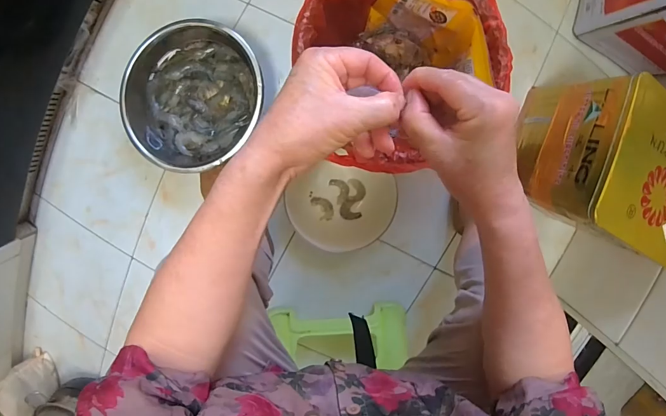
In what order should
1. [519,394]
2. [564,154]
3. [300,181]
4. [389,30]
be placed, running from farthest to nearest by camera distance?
[300,181] → [389,30] → [564,154] → [519,394]

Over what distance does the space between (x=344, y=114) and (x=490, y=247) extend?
0.149m

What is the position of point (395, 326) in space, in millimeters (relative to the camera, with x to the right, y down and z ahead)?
(131, 249, 792)

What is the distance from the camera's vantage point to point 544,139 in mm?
622

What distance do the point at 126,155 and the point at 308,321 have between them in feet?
1.731

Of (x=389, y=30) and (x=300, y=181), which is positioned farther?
(x=300, y=181)

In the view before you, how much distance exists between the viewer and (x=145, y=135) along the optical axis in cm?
69.6

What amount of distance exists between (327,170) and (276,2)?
355mm

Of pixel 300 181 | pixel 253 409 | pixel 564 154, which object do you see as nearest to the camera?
pixel 253 409

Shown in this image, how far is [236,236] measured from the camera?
0.902 feet

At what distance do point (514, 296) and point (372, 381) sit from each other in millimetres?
159

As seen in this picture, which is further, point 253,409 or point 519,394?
point 519,394

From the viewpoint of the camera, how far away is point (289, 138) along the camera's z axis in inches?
10.03

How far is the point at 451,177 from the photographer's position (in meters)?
0.268

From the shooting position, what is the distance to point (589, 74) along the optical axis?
74.4cm

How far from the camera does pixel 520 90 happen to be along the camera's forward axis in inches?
29.37

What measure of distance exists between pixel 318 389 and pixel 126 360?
174 mm

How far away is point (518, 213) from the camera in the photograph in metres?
0.263

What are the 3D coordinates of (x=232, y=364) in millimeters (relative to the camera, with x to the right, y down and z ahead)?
(-100, 157, 361)

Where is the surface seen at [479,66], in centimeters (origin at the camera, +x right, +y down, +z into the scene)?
(17.7, -17.0, 42.7)

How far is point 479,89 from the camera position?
24.0cm

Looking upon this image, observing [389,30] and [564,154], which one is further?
[389,30]

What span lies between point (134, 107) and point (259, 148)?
0.573m
